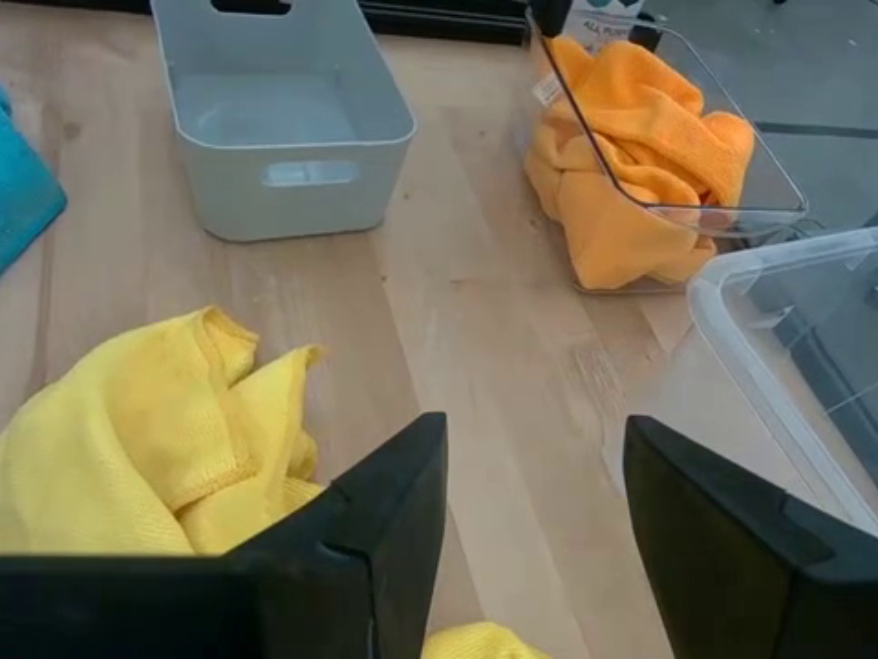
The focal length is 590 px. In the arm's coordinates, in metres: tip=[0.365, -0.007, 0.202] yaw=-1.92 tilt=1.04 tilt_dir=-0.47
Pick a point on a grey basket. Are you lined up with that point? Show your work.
Grey basket: at (295, 125)
Going straight down, the gripper lands at: (413, 649)
Gap right in the picture ≈ -0.122 m
Gap up in the picture ≈ 0.353 m
Picture right, in the arm's axes = (cos(yaw), sin(yaw)) = (cos(-1.92), sin(-1.92)) = (-0.342, -0.940)
Picture up, in the arm's axes = (-sin(yaw), cos(yaw)) = (0.940, -0.342)
Move = gap right · picture right + gap up · picture up = -0.122 · (-0.342, -0.940) + 0.353 · (0.940, -0.342) = (0.374, -0.006) m
Target = tip + move = (0.365, -0.007) + (0.374, -0.006) = (0.739, -0.013) m
Length of the move = √(0.374² + (-0.006)²) = 0.374 m
Lined up (within 0.02 m)? 0.374 ≥ 0.02, so no
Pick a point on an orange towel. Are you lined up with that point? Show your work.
Orange towel: at (677, 152)
Going straight down, the gripper lands at: (413, 649)
Gap right in the picture ≈ 0.150 m
Gap up in the picture ≈ 0.299 m
Picture right, in the arm's axes = (cos(yaw), sin(yaw)) = (cos(-1.92), sin(-1.92)) = (-0.342, -0.940)
Picture up, in the arm's axes = (-sin(yaw), cos(yaw)) = (0.940, -0.342)
Move = gap right · picture right + gap up · picture up = 0.150 · (-0.342, -0.940) + 0.299 · (0.940, -0.342) = (0.230, -0.243) m
Target = tip + move = (0.365, -0.007) + (0.230, -0.243) = (0.595, -0.250) m
Length of the move = √(0.230² + (-0.243)²) = 0.335 m
Lined up (within 0.02 m)? 0.335 ≥ 0.02, so no
